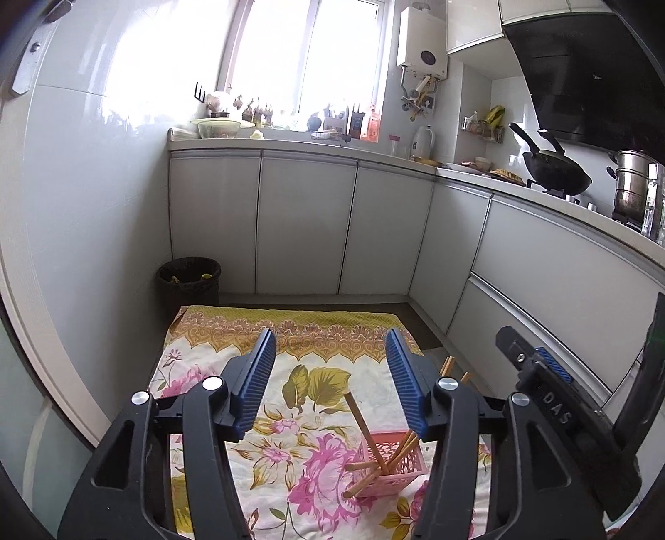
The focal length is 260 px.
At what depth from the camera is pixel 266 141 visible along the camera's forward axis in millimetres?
890

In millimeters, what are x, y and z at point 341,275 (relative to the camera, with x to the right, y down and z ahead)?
(38, 15, 1236)

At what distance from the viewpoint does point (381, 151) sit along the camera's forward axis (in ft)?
4.96

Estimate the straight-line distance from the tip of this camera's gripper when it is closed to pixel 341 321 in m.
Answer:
0.55

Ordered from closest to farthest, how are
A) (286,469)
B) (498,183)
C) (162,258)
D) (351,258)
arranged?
(286,469)
(498,183)
(162,258)
(351,258)

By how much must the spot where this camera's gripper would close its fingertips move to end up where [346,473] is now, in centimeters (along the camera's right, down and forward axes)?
(2.0, 27.7, 17.5)

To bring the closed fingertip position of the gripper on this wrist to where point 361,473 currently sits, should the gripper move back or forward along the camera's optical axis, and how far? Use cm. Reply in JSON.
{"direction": "forward", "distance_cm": 12.7}

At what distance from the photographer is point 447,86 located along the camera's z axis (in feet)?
4.09

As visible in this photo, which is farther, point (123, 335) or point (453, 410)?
point (123, 335)

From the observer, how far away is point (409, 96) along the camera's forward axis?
1357 mm

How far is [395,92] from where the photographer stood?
1.36 meters

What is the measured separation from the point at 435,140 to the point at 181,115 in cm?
151.1

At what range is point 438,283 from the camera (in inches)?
44.16

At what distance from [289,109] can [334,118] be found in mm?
309

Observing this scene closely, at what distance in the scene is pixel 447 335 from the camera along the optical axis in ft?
3.41

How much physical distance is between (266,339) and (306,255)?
1.05 meters

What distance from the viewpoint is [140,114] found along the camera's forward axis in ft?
1.67

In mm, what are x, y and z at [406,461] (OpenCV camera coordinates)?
(100, 258, 268)

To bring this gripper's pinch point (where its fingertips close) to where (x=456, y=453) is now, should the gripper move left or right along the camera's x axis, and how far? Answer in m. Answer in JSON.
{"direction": "right", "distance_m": 0.031}

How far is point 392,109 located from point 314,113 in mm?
510

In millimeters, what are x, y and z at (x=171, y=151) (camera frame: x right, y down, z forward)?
(-657, -488, 804)

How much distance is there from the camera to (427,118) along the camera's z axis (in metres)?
1.45

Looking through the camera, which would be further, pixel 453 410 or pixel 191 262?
pixel 191 262

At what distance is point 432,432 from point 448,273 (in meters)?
1.10

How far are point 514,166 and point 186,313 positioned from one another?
5.594 feet

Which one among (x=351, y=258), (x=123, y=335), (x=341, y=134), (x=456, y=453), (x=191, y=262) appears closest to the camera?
(x=456, y=453)

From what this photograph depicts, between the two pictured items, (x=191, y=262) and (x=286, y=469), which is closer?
(x=286, y=469)
